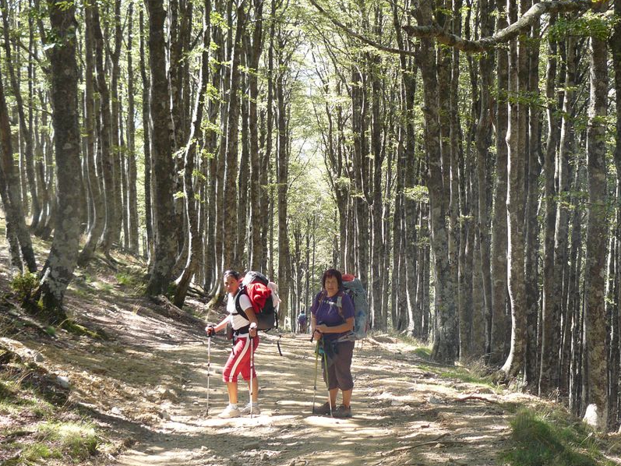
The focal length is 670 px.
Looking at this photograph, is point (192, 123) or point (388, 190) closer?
point (192, 123)

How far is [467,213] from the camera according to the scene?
2388 cm

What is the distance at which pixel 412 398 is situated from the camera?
10059mm

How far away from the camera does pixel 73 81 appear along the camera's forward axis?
11913mm

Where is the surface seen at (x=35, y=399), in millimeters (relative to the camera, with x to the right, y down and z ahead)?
(-3076, 1859, 7595)

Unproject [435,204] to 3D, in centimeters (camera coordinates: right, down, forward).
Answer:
(294, -67, 1549)

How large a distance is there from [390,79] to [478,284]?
1397 cm

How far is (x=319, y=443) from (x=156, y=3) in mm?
12256

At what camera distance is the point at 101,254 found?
2334cm

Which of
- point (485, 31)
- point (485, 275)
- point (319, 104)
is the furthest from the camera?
point (319, 104)

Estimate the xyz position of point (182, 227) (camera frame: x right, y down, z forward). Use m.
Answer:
(-4.21, -0.20, 22.09)

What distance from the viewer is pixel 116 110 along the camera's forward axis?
27357 mm

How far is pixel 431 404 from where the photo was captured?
30.8ft

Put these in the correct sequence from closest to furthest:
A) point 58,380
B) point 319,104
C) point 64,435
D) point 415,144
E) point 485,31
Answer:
point 64,435
point 58,380
point 485,31
point 415,144
point 319,104

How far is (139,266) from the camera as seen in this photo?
992 inches

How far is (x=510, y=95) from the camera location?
11.2 m

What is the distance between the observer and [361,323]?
8.98 m

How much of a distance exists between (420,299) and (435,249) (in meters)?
17.5

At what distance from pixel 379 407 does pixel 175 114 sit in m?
12.1

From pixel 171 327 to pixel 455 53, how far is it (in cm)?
1127

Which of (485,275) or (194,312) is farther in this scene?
(485,275)

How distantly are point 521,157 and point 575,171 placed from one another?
1310 centimetres

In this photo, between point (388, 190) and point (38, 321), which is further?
point (388, 190)
